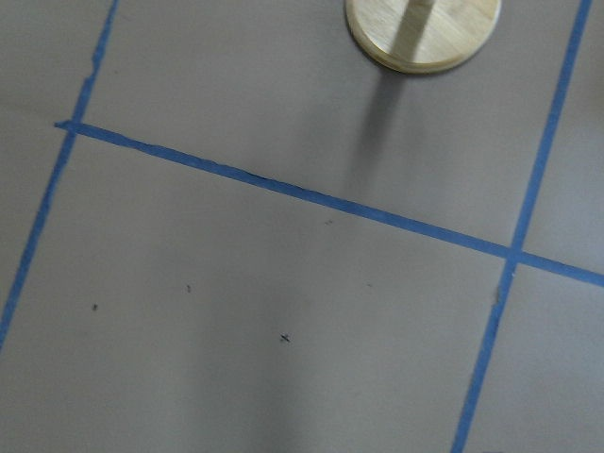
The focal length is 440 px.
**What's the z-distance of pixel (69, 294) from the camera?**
Approximately 379 millimeters.

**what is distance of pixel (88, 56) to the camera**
Roughly 391 millimeters from the viewpoint.

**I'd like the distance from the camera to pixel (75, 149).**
Maybe 386 millimeters.

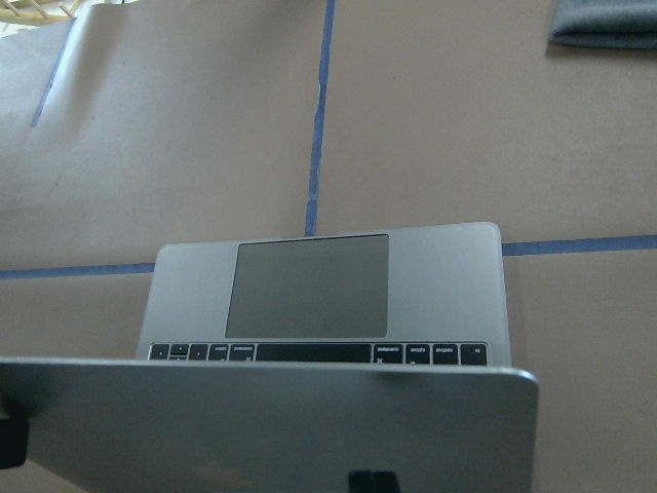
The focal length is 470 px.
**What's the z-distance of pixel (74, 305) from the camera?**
Approximately 468 millimeters.

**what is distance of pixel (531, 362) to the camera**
Roughly 322 millimeters from the viewpoint.

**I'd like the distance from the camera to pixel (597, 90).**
Maybe 389 millimeters.

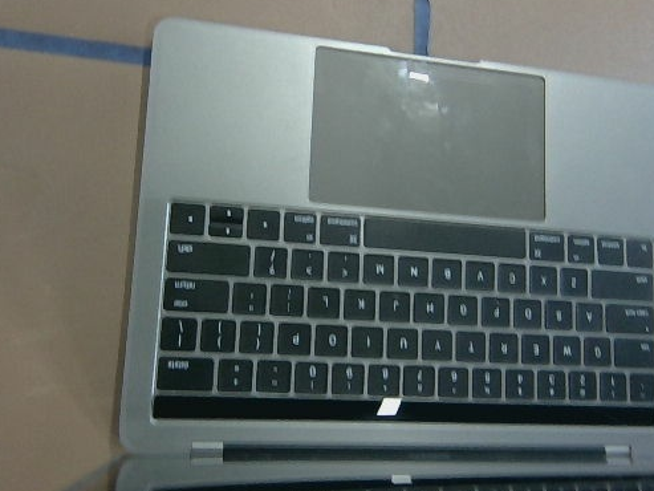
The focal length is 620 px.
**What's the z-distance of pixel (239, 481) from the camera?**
Approximately 287 millimeters.

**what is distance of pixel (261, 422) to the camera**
Roughly 304 millimeters from the viewpoint.

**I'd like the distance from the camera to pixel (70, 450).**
Maybe 291 millimeters.

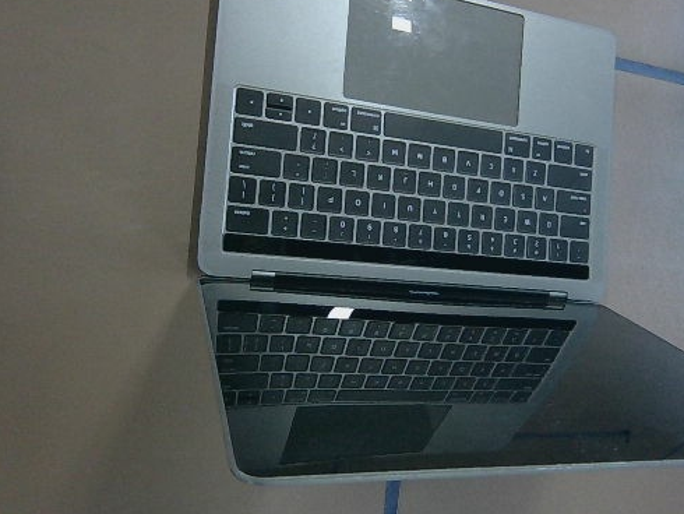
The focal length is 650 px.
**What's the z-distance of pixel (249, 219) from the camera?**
Approximately 410 millimeters.

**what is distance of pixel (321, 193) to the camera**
Roughly 425 millimeters from the viewpoint.

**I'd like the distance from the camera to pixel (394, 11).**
Maybe 444 millimeters.

